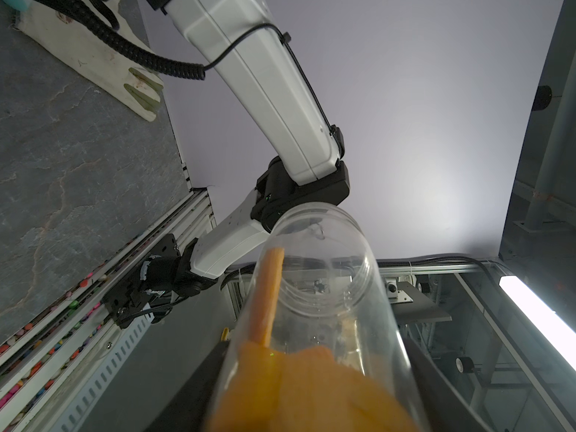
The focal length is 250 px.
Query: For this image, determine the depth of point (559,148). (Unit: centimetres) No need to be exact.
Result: about 166 centimetres
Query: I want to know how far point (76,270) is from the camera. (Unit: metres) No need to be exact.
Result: about 0.38 metres
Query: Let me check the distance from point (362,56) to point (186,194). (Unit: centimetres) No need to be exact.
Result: about 54 centimetres
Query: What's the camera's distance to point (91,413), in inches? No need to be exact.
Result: about 15 inches
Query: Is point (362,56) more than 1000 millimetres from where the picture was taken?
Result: no
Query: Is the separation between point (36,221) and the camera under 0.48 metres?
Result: yes
